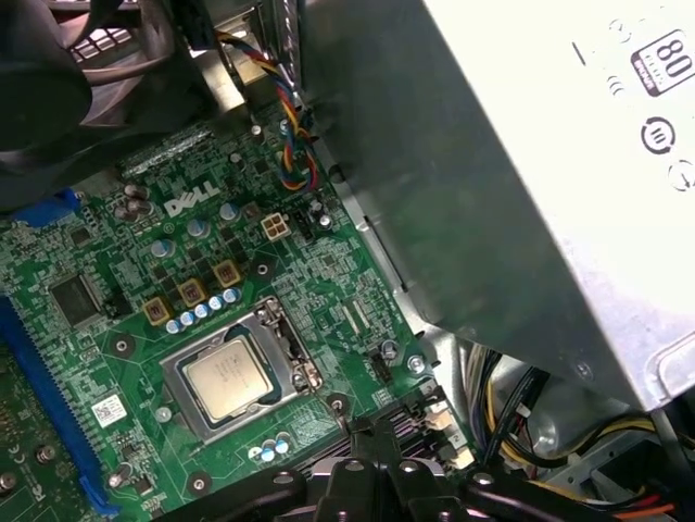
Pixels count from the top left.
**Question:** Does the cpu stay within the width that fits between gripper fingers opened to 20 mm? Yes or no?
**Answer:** No

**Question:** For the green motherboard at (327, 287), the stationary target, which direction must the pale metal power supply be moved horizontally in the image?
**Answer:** Left

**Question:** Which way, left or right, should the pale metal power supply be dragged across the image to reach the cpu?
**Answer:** Left

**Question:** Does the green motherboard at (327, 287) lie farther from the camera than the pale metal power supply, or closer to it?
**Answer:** Farther

